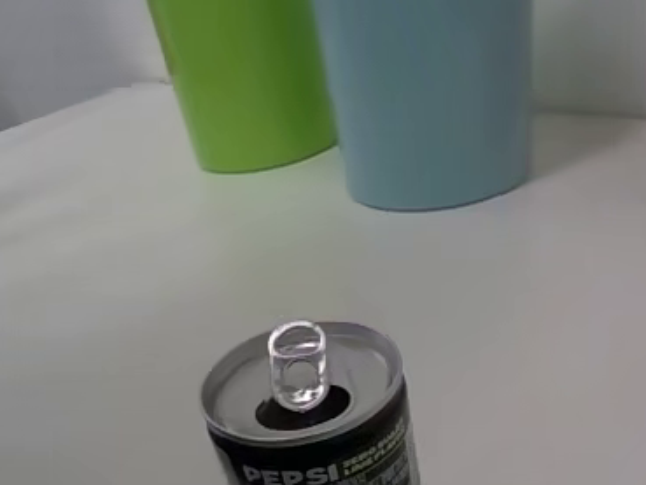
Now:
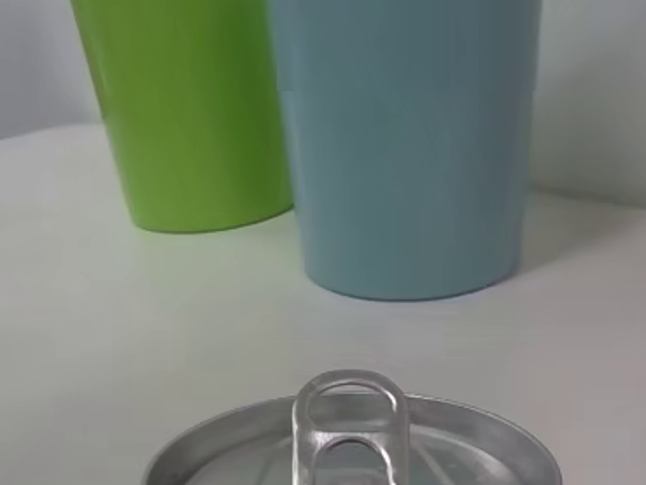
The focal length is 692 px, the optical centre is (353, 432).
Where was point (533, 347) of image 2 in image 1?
[535, 237]
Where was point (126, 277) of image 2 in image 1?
[203, 211]
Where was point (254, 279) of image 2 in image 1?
[308, 204]
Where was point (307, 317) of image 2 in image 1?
[353, 229]
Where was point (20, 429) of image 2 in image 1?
[143, 323]
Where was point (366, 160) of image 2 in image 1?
[394, 95]
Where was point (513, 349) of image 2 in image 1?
[519, 239]
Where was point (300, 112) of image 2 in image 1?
[338, 60]
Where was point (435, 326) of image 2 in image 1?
[456, 228]
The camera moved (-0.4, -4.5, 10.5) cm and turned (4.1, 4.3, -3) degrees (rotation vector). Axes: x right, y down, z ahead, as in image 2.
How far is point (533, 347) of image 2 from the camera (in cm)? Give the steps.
In image 1: (535, 237)
Lens distortion: small
Without the rotation = (535, 237) rotated by (-4.1, -4.3, 3) degrees = (486, 300)
Parallax in x = 486 − 533 = -47 px
Pixels from centre = 486 − 353 = 133 px
Depth = (focal length × move right − pixels from centre × move ahead) / parallax = (692 × (-0.4) − 133 × 10.5) / (-47) = (-276.8 − 1396.5) / (-47) = -1673.3 / (-47) = 35.6 cm
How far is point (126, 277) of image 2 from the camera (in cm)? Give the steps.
In image 1: (203, 211)
Lens distortion: small
Without the rotation = (203, 211) rotated by (-4.1, -4.3, 3) degrees = (162, 252)
Parallax in x = 162 − 126 = 36 px
Pixels from centre = 162 − 353 = -191 px
Depth = (focal length × move right − pixels from centre × move ahead) / parallax = (692 × (-0.4) − (-191) × 10.5) / 36 = (-276.8 − (-2005.5)) / 36 = 1728.7 / 36 = 48.0 cm
